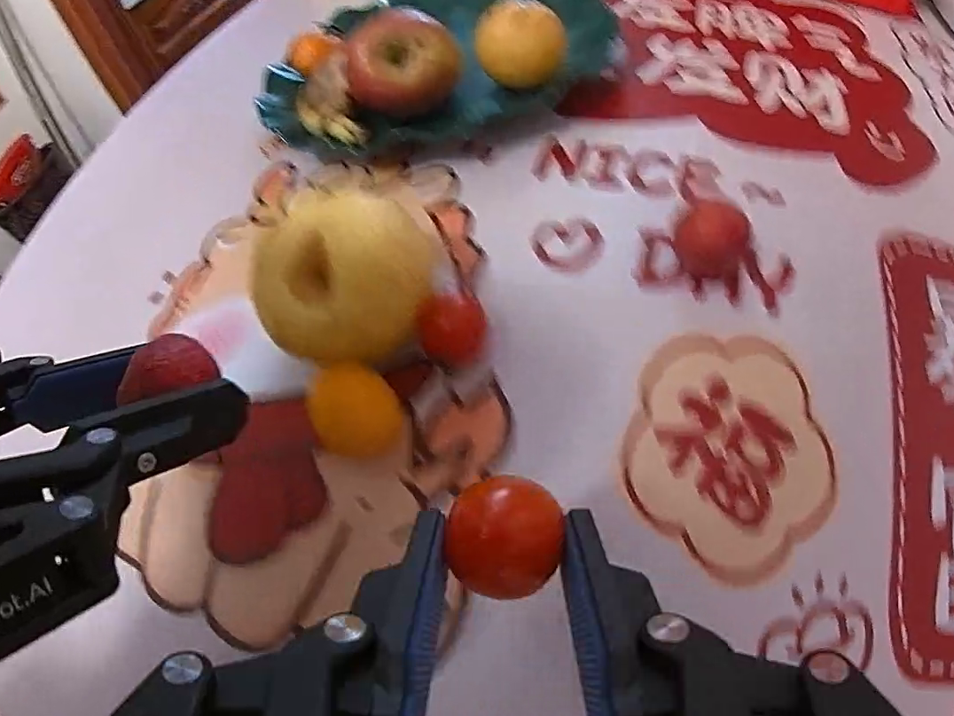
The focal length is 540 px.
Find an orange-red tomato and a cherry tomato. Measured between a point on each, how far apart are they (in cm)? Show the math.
Orange-red tomato: pixel (503, 539), depth ≈ 11.0 cm
Cherry tomato: pixel (449, 319), depth ≈ 19.6 cm
Offset across the image ≈ 5.9 cm
Depth offset = 19.6 - 11.0 = 8.6 cm
Distance = sqrt(offset across the image^2 + depth offset^2) = sqrt(5.9^2 + 8.6^2) = 10.4 cm
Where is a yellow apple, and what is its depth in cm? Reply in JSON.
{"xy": [340, 279], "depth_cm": 17.8}
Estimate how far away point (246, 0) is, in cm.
117.3
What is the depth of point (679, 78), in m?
0.29
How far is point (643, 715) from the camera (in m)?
0.07
